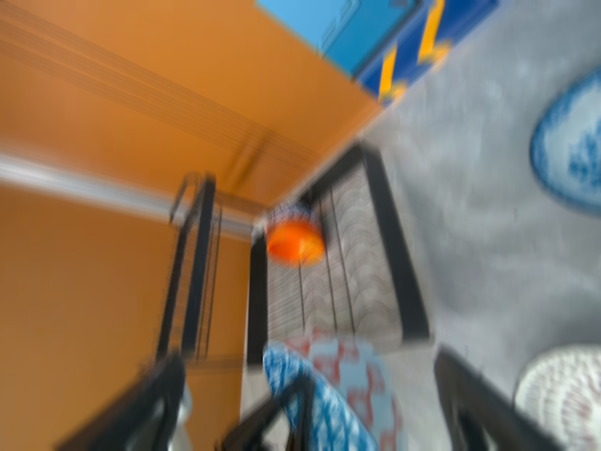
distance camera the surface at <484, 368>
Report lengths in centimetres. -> 26.1 cm
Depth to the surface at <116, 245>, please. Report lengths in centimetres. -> 70.6 cm
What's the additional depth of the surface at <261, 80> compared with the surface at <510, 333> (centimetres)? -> 20.5 cm
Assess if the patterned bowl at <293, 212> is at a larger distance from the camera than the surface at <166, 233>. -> no
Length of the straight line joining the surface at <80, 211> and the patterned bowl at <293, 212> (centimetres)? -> 60.6 cm
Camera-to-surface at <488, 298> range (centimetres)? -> 27.0 cm
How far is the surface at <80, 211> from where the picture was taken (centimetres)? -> 68.5 cm
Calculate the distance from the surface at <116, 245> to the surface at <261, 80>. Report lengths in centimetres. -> 57.9 cm
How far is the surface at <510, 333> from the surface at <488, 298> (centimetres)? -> 3.5 cm
